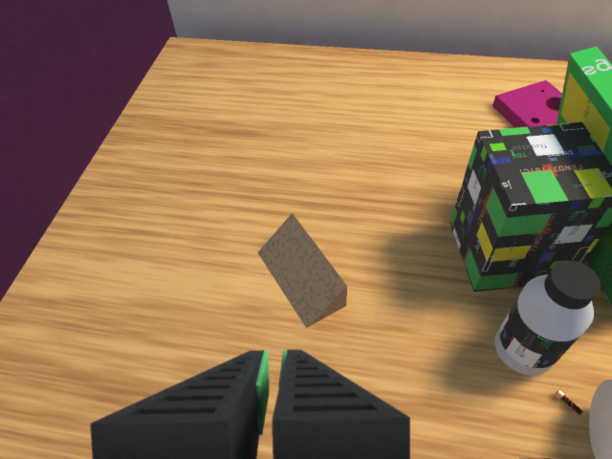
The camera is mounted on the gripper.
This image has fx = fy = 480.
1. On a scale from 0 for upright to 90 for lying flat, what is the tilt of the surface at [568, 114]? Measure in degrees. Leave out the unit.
13
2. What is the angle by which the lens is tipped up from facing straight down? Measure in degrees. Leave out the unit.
38
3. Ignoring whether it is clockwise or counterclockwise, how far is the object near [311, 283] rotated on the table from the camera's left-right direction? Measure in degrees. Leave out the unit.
60
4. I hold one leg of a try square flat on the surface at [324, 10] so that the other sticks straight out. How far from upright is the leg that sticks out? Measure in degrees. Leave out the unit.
90
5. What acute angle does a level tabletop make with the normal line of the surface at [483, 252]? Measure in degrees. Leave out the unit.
0
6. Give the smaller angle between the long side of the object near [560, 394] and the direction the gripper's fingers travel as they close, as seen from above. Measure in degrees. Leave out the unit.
51
